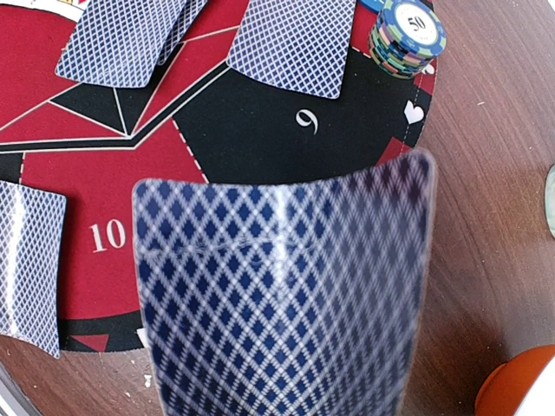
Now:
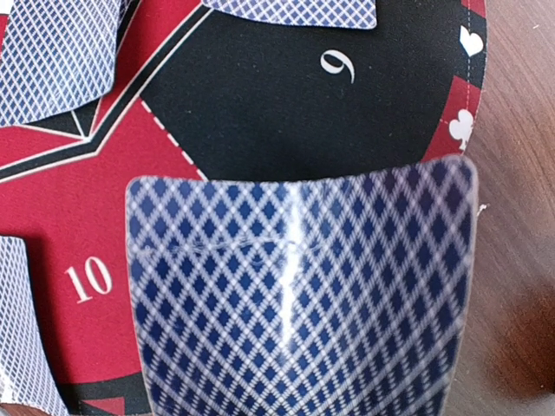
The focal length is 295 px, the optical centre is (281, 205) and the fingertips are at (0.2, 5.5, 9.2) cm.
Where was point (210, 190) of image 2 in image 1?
[211, 193]
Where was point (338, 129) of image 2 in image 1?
[299, 164]
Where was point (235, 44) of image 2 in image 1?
[242, 95]
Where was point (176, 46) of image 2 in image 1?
[202, 87]
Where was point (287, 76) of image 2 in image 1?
[272, 123]
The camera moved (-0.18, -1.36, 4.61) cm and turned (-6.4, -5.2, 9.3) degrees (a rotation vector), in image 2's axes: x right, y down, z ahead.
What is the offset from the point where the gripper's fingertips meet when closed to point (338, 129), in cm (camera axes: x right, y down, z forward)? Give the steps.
In image 1: (299, 164)
Lens distortion: too large to triangulate
Estimated depth ≈ 9.2 cm
Right of the camera = (x - centre x) × depth / focal length = (338 - 281) × 9.2 / 295 = 1.8 cm
Down from the camera = (y - centre y) × depth / focal length = (129 - 205) × 9.2 / 295 = -2.4 cm
Offset = (right, down, depth) - fingertips = (1.8, -2.4, 9.2) - (0.2, 5.5, 9.2) = (1.6, -7.9, 0.0) cm
Between the fingers? no
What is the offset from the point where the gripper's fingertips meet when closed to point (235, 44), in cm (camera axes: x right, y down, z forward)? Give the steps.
In image 1: (242, 95)
Lens distortion: too large to triangulate
Estimated depth ≈ 8.7 cm
Right of the camera ≈ -1.5 cm
Down from the camera ≈ -5.3 cm
Offset = (right, down, depth) - fingertips = (-1.5, -5.3, 8.7) - (0.2, 5.5, 9.2) = (-1.7, -10.8, -0.5) cm
Between the fingers? no
